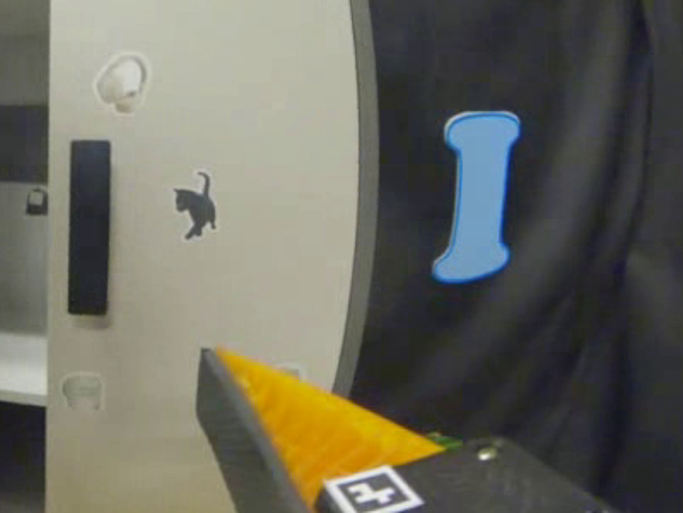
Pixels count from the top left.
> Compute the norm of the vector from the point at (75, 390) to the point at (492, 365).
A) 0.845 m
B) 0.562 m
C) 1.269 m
A
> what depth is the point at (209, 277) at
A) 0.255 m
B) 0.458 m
B
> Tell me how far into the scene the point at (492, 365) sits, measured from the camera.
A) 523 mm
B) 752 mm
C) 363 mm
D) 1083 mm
D
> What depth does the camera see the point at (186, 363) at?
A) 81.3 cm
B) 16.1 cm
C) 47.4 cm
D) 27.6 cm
C
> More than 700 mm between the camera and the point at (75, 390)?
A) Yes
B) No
B
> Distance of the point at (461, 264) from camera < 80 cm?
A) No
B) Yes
A
